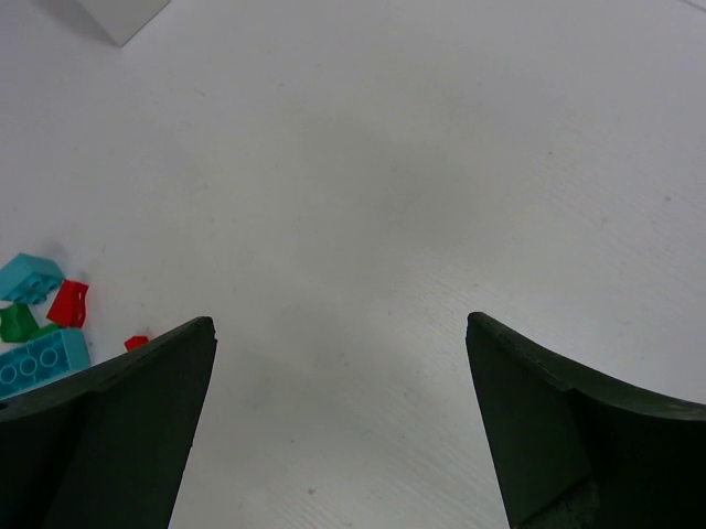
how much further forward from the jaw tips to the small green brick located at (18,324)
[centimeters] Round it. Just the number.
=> 9
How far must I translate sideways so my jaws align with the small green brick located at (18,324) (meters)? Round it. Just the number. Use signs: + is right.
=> -0.24
